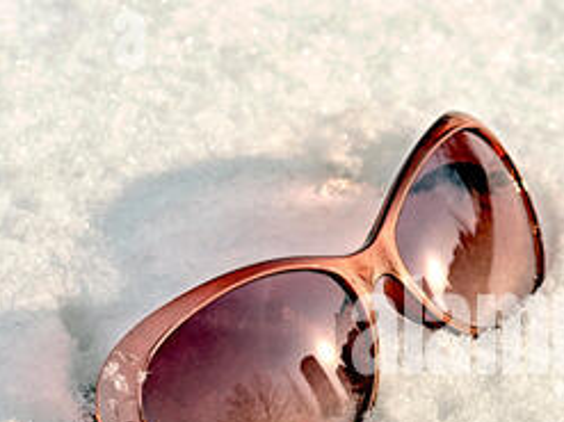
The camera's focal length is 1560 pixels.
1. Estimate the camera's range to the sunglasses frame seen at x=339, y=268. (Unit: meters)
That's 0.436 m.
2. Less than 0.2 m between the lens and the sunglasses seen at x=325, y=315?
no
